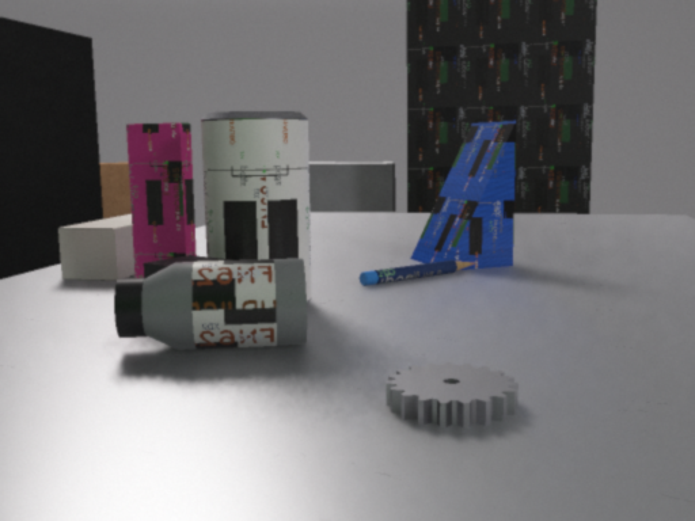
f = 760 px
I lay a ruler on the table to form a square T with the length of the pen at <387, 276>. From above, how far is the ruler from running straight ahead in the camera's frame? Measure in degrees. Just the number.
35
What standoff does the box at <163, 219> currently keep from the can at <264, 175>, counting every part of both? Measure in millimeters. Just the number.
22
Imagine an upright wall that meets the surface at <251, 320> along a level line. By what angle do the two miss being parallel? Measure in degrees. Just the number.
11
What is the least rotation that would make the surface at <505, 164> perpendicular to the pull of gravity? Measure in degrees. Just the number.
89
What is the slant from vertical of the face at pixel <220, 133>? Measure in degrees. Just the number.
0
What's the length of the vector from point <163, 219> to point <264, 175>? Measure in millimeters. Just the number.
99
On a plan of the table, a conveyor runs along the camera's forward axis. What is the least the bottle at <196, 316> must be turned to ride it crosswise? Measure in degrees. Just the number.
7
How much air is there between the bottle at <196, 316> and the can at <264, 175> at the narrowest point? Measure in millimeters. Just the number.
43
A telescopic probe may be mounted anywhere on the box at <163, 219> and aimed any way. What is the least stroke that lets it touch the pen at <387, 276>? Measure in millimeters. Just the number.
115
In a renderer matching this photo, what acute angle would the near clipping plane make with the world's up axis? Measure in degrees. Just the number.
9
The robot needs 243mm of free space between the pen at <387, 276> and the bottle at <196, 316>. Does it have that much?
No.
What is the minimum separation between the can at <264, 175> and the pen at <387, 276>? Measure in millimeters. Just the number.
57
